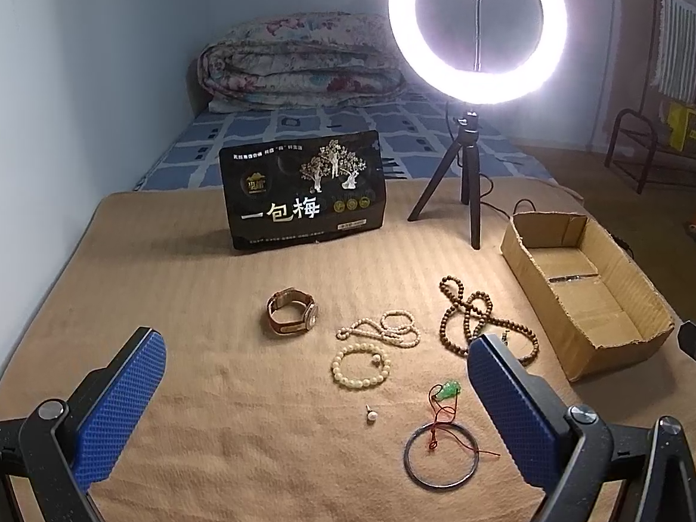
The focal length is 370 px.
Q: Placing a thin print of this photo face up on a lightbox and looking down, which side would the tripod at pixel (x=465, y=142) appear on: left or right?
a. left b. right
A: b.
Q: After flipping this image so left swaps with right, is the tripod at pixel (x=465, y=142) on the right or left?
a. left b. right
A: a.
Q: Suppose the picture is drawn on a screen starting at its top row. Which shows up first, the rose-gold watch at pixel (x=282, y=298) or the tripod at pixel (x=465, y=142)?
a. the tripod b. the rose-gold watch
A: a.
